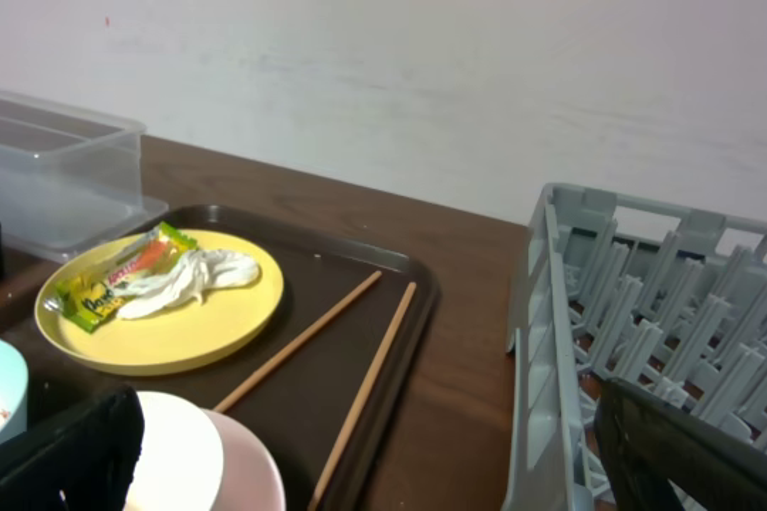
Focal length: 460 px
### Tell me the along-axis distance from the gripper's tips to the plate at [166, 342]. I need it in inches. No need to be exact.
Still 8 inches.

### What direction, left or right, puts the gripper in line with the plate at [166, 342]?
It's left for the plate at [166, 342].

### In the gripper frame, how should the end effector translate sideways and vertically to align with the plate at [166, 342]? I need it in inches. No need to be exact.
You'd move 6 inches to the left and 5 inches down.

